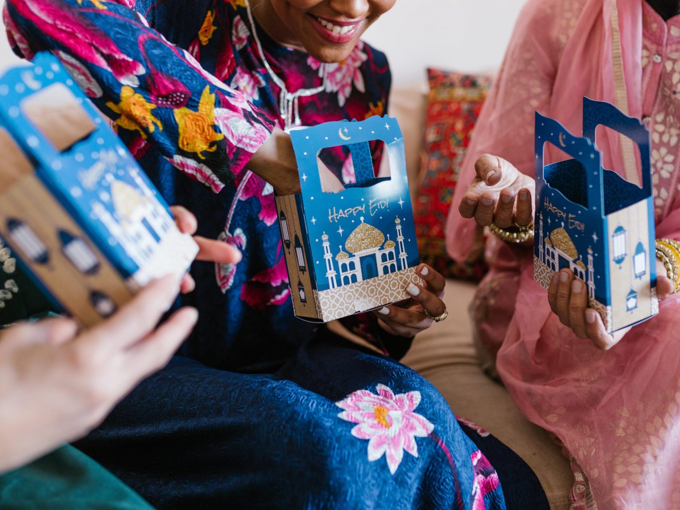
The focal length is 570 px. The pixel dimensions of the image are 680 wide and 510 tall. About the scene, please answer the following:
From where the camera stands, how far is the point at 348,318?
3.44 ft

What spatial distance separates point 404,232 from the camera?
2.50 ft

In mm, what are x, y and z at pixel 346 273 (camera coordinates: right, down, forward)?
(9, 24, 726)

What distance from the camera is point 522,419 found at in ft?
3.05

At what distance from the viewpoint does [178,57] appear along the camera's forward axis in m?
0.64

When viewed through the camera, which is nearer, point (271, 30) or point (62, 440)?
point (62, 440)

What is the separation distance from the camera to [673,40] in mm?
831

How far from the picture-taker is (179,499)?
0.65m

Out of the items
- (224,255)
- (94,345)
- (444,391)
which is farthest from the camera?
(444,391)

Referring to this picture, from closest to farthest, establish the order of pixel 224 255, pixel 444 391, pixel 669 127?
pixel 224 255, pixel 669 127, pixel 444 391

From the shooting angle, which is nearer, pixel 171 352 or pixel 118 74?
pixel 171 352

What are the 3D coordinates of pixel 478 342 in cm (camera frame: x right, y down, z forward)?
(27, 17, 112)

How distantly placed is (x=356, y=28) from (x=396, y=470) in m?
0.61

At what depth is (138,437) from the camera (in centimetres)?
70

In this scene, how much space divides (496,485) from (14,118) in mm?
657

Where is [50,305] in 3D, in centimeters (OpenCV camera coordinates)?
(-38, 7, 76)

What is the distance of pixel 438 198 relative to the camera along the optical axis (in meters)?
1.43

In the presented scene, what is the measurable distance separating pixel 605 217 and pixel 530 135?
0.40m

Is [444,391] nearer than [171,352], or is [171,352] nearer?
[171,352]

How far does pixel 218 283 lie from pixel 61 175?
474mm

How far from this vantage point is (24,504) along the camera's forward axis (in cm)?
54

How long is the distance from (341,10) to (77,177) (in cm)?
46

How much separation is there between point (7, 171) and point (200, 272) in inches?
18.1
